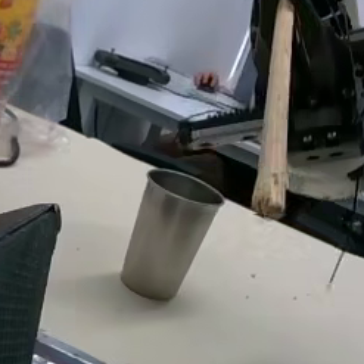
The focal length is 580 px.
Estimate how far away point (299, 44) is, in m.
0.229
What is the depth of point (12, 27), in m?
0.554
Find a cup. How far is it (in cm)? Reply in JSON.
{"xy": [171, 231], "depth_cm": 42.5}
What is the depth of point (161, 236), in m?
0.427
